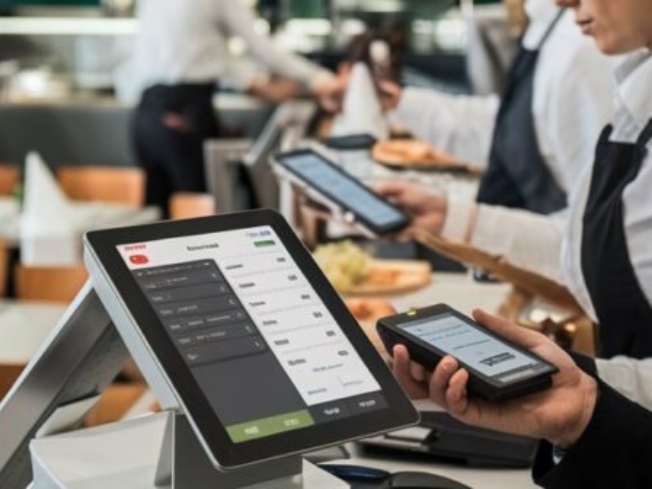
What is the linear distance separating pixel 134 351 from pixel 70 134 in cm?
649

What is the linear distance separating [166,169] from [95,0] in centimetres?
304

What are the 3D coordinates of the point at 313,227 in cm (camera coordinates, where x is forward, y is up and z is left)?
(319, 4, 3)

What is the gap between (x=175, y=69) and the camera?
6690 millimetres

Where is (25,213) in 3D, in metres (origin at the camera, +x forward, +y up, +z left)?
(4.61, 0.11, 1.03)

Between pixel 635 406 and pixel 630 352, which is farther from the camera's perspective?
pixel 630 352

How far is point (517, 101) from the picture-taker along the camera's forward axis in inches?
117

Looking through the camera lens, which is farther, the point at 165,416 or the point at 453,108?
the point at 453,108

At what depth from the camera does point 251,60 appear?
7704 mm

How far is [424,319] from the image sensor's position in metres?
1.47

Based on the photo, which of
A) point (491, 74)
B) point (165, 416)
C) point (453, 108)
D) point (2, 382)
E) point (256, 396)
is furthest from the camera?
point (491, 74)

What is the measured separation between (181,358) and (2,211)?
4.38m

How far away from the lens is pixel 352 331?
1.40 meters

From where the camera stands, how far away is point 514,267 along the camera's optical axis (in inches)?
98.0

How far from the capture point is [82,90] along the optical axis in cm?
857

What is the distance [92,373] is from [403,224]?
96 centimetres

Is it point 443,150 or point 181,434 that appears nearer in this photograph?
point 181,434

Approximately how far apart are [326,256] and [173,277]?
1580 millimetres

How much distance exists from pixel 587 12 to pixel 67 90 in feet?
22.4

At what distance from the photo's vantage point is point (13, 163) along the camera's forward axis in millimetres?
7700

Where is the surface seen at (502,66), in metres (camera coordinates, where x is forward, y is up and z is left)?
(4.83, 0.63, -0.62)

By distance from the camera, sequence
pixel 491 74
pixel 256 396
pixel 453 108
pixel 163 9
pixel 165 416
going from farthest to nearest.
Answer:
pixel 163 9, pixel 491 74, pixel 453 108, pixel 165 416, pixel 256 396

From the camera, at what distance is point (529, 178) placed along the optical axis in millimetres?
2966
